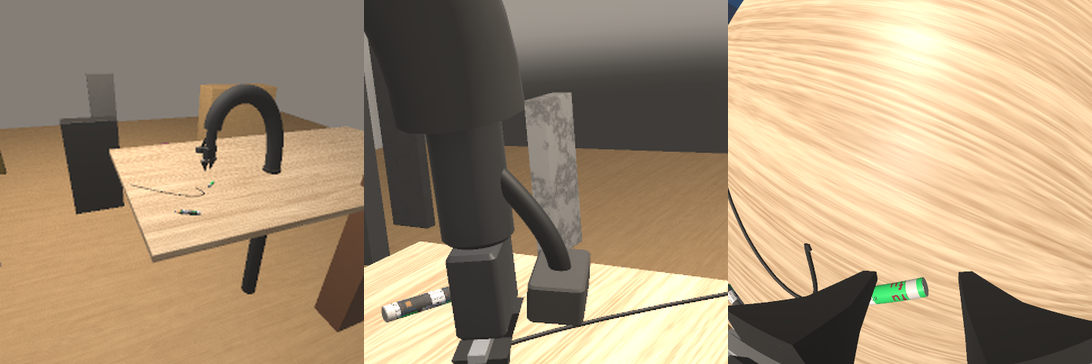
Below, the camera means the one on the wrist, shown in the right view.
Question: Would the battery remain out ahead of the end effector after it moves 0.72 inches forward? Return a boolean.
Answer: True

Question: What is the two-direction offset between the gripper axis and the battery? Answer in a sentence.
Answer: Shift it 0.7 inches to the left and 1.6 inches down.

